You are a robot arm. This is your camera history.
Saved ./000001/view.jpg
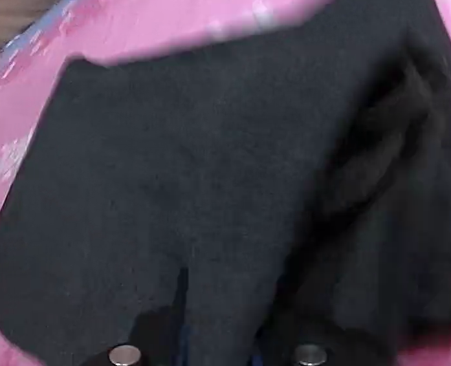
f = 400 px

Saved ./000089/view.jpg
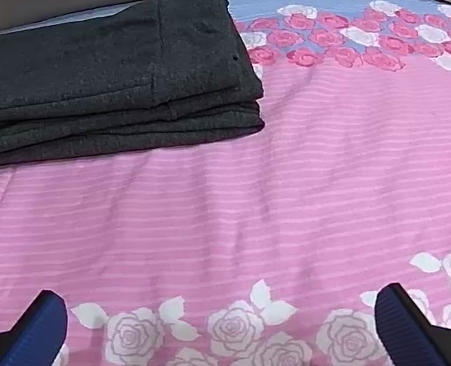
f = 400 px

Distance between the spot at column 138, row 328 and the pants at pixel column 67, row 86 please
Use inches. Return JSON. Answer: {"estimate_in": 5.8}
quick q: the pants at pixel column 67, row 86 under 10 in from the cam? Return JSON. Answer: {"estimate": true}
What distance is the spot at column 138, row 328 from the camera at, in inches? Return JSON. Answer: {"estimate_in": 5.8}
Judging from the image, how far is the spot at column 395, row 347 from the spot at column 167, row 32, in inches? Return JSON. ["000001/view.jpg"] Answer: {"estimate_in": 11.2}
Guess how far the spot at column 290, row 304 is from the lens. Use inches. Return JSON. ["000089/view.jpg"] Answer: {"estimate_in": 6.0}
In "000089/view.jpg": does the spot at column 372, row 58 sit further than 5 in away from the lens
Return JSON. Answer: {"estimate": true}
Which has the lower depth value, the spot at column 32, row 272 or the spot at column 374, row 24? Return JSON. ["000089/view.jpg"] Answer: {"estimate": "spot at column 32, row 272"}
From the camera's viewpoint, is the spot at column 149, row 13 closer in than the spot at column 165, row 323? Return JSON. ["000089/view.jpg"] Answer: {"estimate": false}
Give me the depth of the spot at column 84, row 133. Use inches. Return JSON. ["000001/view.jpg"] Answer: {"estimate_in": 10.2}
